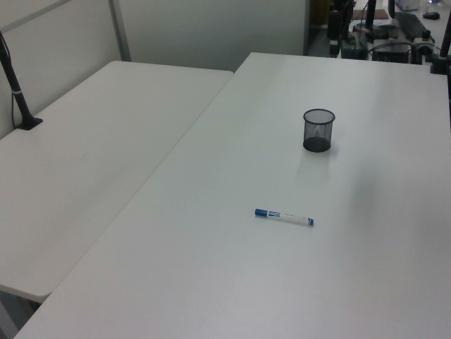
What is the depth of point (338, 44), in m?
0.982
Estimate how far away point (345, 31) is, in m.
1.051
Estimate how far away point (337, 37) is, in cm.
94.8
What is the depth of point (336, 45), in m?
0.979
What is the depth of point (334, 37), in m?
0.953
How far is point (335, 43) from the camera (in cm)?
97.7
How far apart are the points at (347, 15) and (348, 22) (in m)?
0.078
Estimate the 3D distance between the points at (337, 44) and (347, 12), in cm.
7.0
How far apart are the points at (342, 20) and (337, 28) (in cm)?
4.3
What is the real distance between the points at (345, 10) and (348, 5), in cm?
3.3
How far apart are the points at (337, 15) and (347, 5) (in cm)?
7.2
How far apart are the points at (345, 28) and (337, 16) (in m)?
0.131
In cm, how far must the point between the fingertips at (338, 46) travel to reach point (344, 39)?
4.4
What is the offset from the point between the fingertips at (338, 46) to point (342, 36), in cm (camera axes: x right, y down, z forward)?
1.7, -3.3, 2.5
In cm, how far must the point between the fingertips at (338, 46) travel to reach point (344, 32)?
4.8
